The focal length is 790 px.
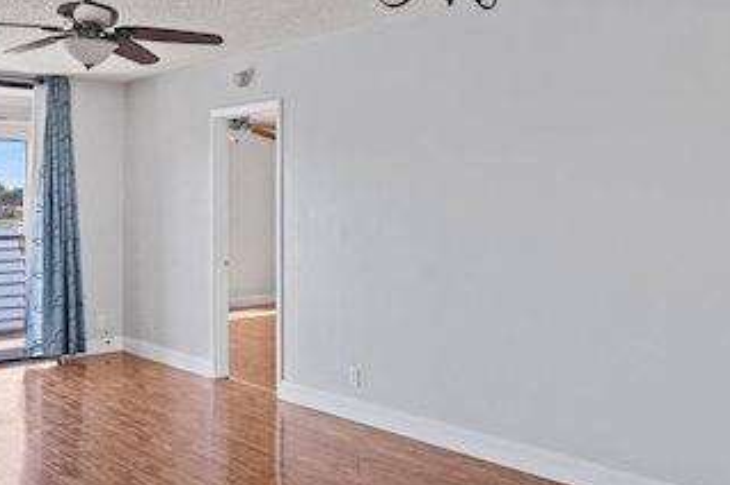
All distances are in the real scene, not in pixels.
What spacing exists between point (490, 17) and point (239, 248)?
6602 millimetres

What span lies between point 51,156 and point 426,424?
416 centimetres

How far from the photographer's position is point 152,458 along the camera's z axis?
427 cm

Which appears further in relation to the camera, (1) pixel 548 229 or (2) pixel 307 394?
(2) pixel 307 394

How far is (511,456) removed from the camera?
4.18m

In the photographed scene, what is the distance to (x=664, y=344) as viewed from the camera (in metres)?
3.61

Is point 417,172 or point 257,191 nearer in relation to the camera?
point 417,172

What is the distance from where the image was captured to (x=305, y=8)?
4.48 metres

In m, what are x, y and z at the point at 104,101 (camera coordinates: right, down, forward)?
(-2.41, -1.30, 7.18)

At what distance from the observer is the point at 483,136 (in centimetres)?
431

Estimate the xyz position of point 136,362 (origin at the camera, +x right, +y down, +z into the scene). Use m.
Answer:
(-2.02, 1.06, 6.85)

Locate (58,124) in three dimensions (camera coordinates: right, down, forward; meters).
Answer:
(-2.66, -1.02, 6.74)

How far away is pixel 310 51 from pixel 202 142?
1.46 m

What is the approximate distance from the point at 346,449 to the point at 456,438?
62cm

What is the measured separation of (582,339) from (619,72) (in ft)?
4.23

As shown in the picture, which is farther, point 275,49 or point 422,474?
point 275,49

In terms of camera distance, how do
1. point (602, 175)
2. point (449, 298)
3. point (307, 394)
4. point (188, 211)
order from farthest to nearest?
point (188, 211), point (307, 394), point (449, 298), point (602, 175)

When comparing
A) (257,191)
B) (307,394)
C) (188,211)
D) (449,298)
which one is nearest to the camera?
(449,298)

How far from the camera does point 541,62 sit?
4035 millimetres

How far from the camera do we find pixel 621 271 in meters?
3.75

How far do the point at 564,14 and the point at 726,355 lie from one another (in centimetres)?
178

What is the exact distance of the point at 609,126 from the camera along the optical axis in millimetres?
3771

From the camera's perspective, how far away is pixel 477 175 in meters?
4.34
